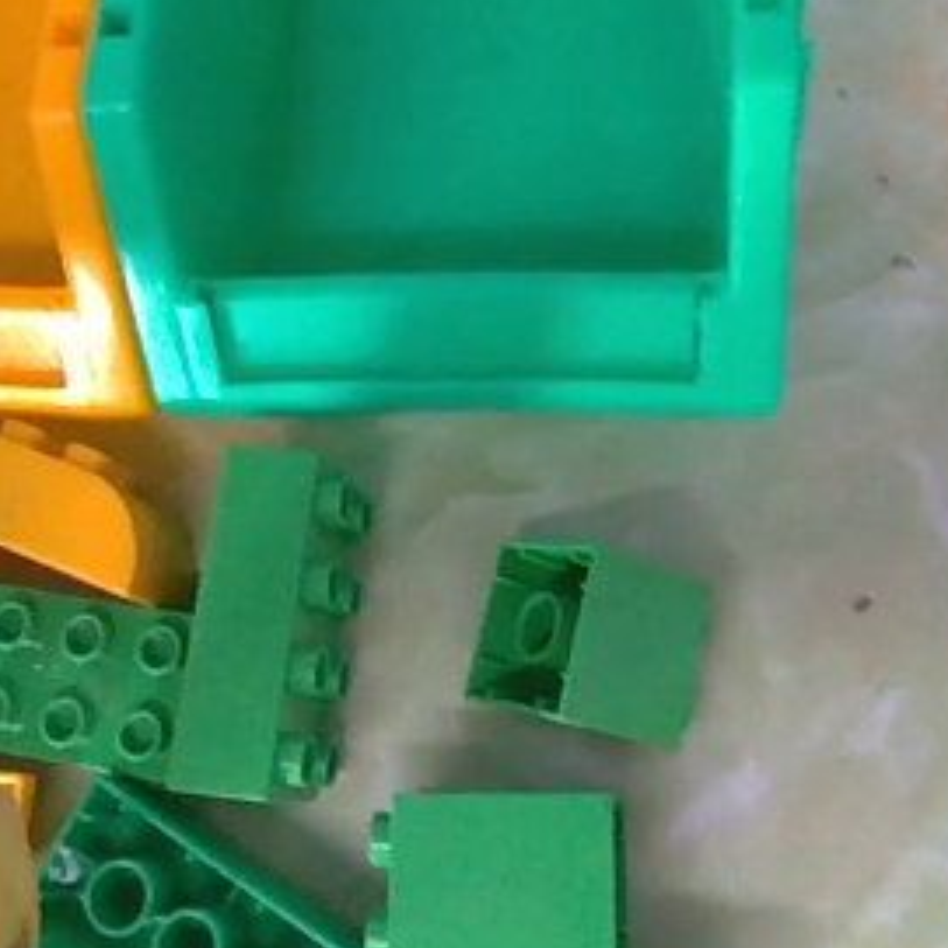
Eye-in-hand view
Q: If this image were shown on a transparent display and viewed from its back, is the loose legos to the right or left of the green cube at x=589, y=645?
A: right
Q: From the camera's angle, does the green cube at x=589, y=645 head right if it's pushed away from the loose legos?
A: yes
